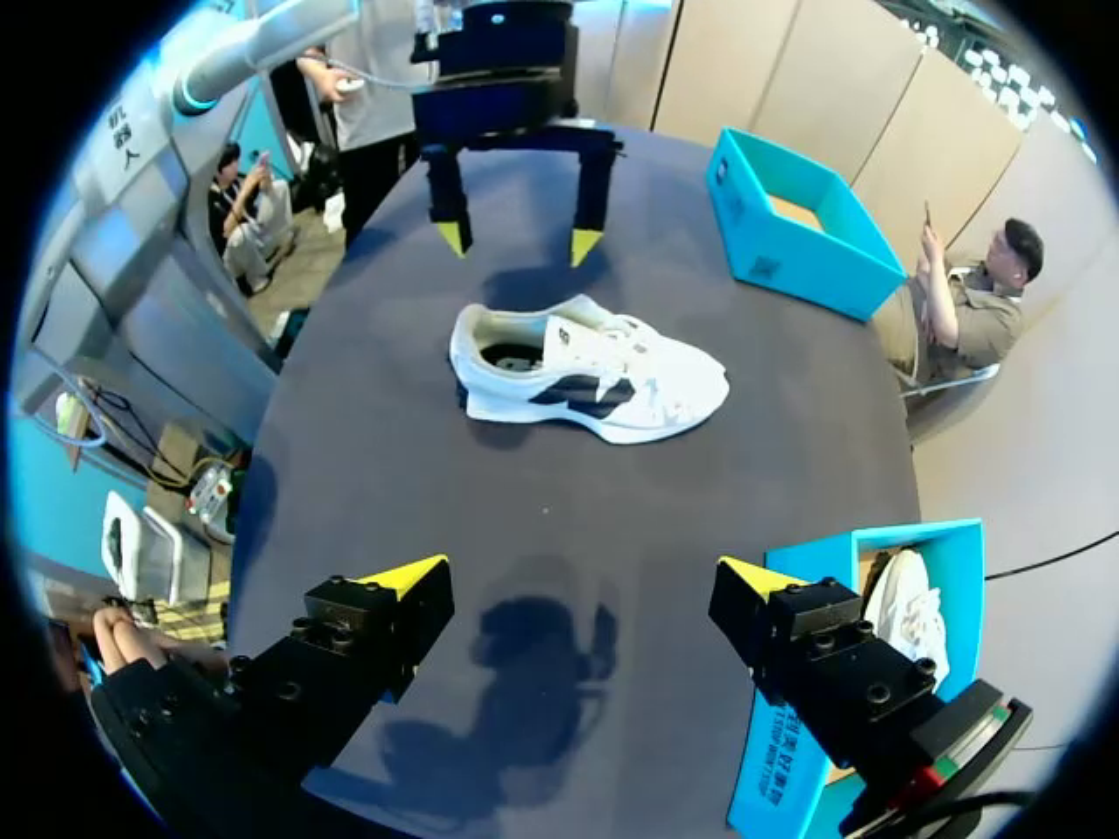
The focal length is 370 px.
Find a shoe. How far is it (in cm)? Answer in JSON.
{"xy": [597, 367], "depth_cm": 31.9}
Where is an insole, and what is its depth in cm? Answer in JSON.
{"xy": [507, 357], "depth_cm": 37.5}
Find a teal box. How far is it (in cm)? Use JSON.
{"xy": [841, 266], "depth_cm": 43.1}
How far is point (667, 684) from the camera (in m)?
0.300
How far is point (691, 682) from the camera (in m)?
0.301
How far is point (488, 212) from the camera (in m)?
0.528
